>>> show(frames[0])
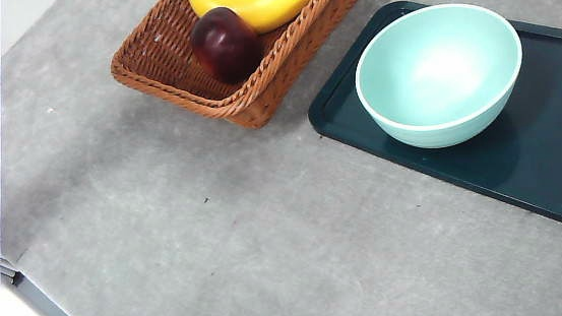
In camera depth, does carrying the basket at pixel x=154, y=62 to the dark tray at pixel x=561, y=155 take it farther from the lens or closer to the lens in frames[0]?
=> closer
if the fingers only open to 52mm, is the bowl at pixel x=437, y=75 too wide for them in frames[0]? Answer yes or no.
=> Yes.
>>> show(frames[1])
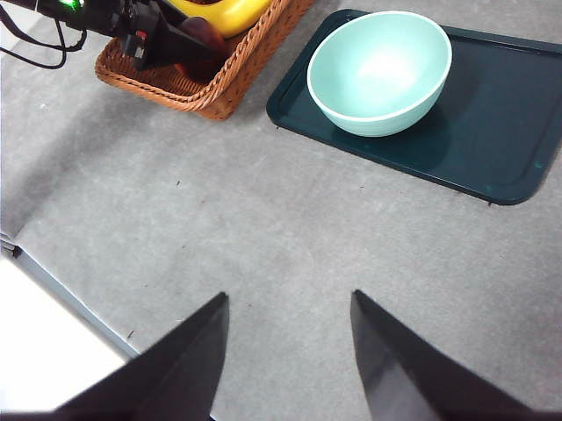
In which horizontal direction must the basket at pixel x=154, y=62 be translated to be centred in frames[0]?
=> right
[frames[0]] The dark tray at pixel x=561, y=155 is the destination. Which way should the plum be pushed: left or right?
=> right
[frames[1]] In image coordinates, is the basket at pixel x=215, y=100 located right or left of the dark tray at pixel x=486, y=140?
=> left
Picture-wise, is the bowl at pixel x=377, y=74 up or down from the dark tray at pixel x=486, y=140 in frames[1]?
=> up
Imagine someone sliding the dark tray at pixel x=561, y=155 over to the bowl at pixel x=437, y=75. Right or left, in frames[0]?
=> left
